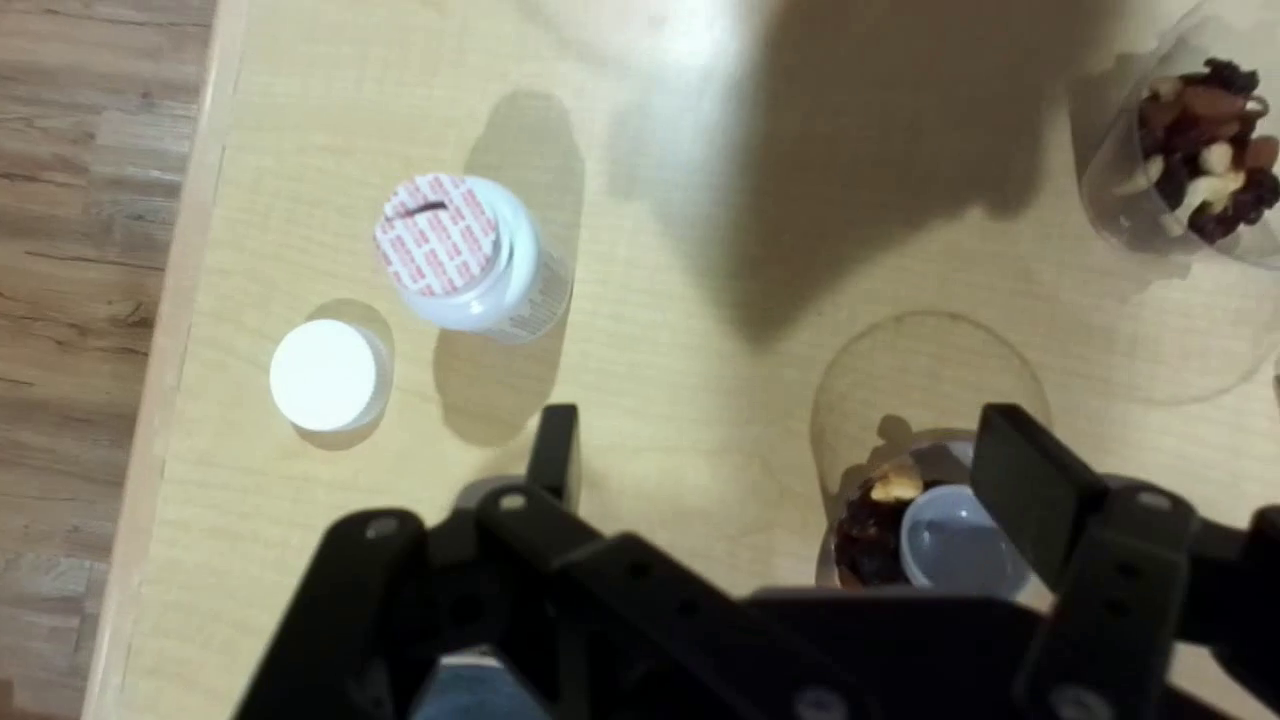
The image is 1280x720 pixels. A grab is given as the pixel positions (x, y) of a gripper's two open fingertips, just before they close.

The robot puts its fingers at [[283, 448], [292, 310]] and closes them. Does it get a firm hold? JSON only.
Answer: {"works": false, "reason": "slips"}

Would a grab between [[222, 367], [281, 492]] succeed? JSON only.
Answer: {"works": false, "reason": "misses"}

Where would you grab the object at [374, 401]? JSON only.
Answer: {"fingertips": [[331, 454], [352, 298]]}

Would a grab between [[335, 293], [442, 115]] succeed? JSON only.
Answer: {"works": false, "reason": "slips"}

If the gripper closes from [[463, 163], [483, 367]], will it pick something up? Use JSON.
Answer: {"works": true}

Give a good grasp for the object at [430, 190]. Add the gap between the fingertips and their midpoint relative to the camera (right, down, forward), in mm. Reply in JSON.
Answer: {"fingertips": [[423, 353], [539, 176]], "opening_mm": 71, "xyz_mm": [-54, -32, 245]}

